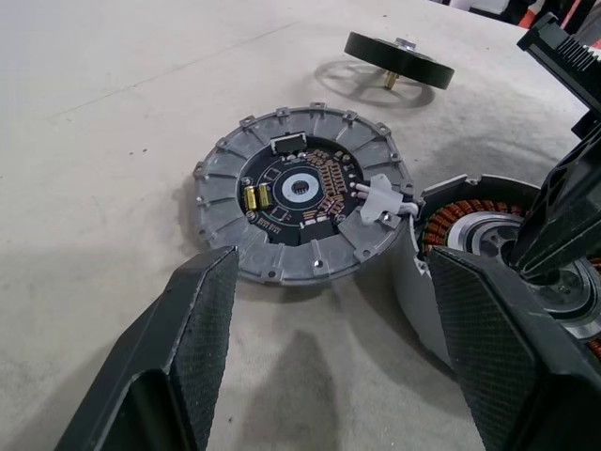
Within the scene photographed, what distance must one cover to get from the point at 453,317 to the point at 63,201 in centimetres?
15.4

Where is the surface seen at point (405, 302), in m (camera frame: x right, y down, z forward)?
(0.037, 0.026, 0.129)

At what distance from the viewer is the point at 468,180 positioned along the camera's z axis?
0.159 meters

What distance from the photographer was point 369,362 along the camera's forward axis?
123 millimetres

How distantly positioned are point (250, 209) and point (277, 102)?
12.0cm

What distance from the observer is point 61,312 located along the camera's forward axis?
121mm

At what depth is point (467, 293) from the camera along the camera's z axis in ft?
0.266

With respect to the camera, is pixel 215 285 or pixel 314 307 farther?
pixel 314 307

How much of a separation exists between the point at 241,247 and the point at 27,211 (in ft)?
0.296

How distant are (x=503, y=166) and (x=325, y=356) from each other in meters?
0.176

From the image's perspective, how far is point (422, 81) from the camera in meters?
0.248

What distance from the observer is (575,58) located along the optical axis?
14.2cm

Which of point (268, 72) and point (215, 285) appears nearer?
point (215, 285)

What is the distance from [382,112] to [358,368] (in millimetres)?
188

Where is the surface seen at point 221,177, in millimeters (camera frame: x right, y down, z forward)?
(-33, -21, 156)

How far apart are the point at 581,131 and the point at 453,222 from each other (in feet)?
0.236

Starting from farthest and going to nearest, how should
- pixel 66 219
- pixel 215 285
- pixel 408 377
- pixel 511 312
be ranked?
1. pixel 66 219
2. pixel 408 377
3. pixel 215 285
4. pixel 511 312

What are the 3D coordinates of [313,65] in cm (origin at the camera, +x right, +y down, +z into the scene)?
(1.1, -13.0, 29.5)

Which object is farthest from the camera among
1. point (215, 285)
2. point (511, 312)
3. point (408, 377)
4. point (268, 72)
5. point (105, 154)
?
point (268, 72)

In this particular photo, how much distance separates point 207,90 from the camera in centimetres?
24.0

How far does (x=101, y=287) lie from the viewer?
0.423ft

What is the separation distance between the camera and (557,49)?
0.142 m

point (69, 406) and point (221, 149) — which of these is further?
point (221, 149)
